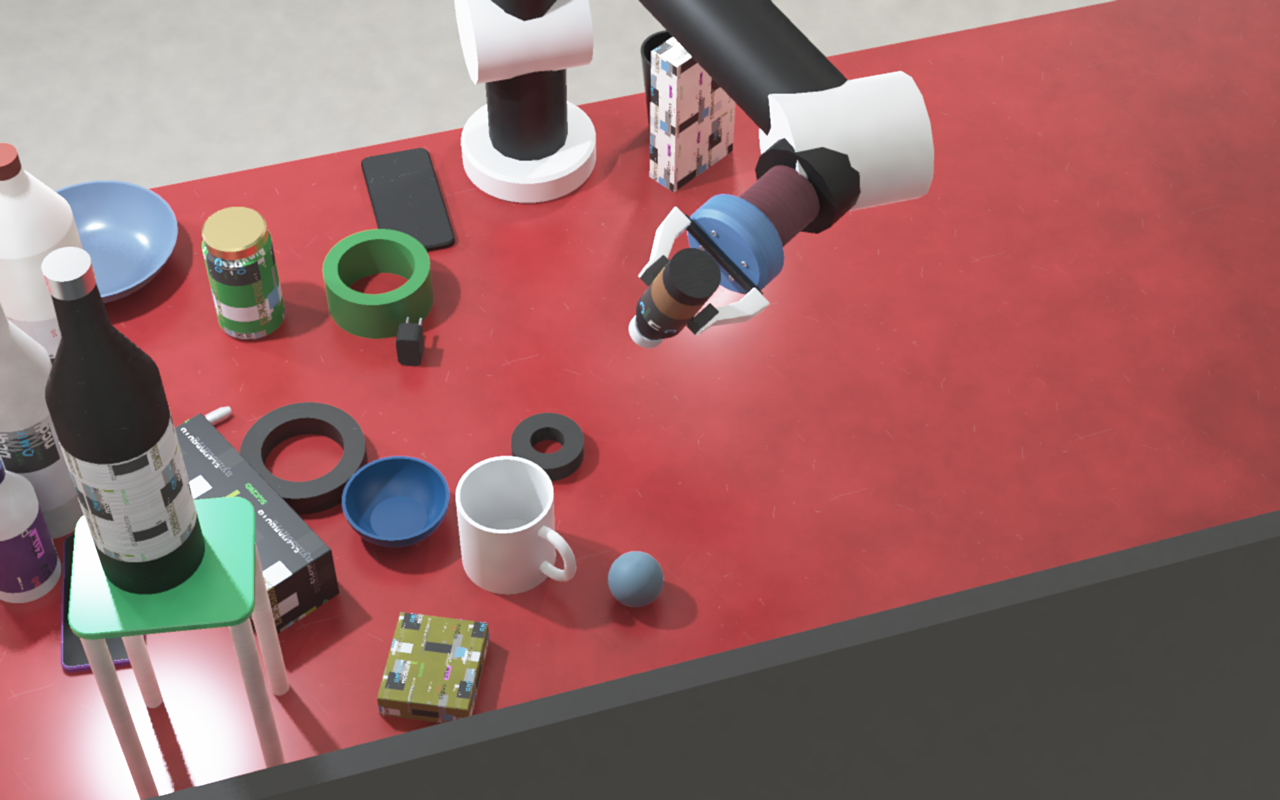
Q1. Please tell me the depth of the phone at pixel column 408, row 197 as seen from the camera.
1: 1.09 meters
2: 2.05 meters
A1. 2

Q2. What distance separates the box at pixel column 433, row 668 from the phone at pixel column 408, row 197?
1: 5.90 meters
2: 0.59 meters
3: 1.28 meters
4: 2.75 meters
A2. 2

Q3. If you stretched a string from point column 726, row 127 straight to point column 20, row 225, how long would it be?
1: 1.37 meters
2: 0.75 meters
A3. 2

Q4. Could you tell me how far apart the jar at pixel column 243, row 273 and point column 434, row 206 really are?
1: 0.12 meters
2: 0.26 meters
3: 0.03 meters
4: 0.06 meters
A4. 2

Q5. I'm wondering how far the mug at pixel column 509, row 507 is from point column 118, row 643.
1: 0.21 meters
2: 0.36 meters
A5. 2

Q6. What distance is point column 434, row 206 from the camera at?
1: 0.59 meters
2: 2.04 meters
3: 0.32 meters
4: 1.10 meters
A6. 2

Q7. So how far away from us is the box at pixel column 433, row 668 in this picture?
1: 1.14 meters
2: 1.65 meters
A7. 2

